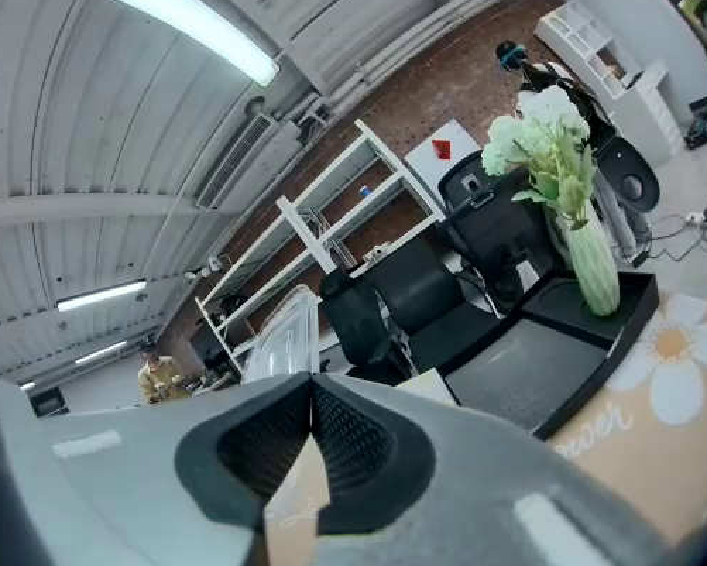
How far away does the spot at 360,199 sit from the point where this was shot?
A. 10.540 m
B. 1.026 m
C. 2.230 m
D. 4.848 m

C. 2.230 m

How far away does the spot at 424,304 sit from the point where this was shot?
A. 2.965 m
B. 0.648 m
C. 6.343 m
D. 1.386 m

D. 1.386 m

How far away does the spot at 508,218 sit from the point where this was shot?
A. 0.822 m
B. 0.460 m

A. 0.822 m

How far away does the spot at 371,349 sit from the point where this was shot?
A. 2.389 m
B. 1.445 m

B. 1.445 m

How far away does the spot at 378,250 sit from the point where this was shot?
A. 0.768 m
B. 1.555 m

B. 1.555 m

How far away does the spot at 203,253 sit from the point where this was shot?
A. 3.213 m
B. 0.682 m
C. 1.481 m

A. 3.213 m

